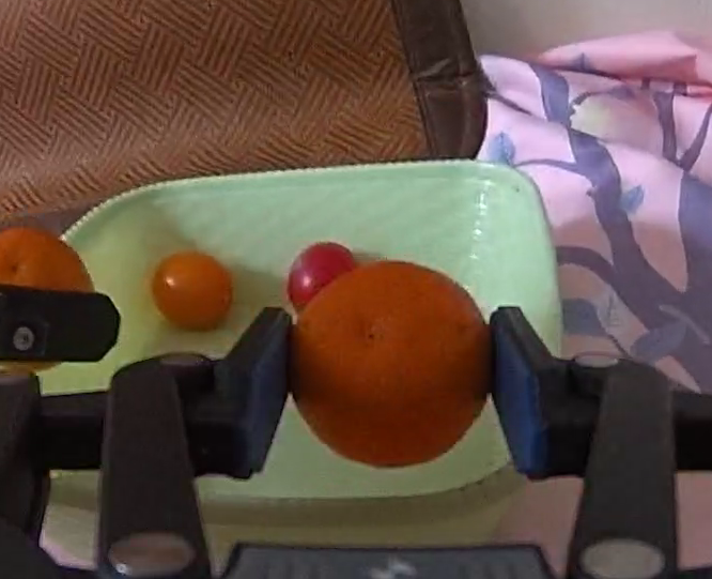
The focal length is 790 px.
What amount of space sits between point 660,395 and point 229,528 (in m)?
0.097

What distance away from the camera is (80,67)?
0.412 m

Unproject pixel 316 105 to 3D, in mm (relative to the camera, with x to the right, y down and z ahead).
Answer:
(-21, -98, 421)

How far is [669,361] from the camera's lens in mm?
247

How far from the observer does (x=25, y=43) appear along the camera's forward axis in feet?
1.325

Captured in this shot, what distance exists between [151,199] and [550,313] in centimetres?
17.7

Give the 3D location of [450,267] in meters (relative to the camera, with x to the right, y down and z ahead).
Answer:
(0.034, -0.008, 0.288)

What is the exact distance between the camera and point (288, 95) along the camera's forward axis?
420mm

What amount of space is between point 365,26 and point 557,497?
0.902ft

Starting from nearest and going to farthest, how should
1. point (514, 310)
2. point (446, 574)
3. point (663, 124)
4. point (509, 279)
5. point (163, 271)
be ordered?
point (446, 574) → point (514, 310) → point (509, 279) → point (163, 271) → point (663, 124)

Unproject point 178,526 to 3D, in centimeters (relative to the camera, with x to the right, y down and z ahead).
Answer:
(-1.5, 2.1, 6.6)

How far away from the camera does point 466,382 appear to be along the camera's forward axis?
0.124 meters

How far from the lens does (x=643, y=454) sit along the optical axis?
0.076 m

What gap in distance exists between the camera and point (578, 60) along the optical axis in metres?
0.409

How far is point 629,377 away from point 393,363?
0.039 meters

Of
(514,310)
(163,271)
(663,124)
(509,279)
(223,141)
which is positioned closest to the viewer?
(514,310)

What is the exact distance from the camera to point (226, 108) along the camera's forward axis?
42.4 centimetres

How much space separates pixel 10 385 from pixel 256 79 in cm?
35.2

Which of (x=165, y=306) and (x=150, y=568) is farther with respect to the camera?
(x=165, y=306)

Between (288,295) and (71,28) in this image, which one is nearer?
(288,295)

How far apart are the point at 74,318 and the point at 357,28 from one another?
26.2 cm

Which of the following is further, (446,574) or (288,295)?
(288,295)

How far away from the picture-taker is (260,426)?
0.341 feet
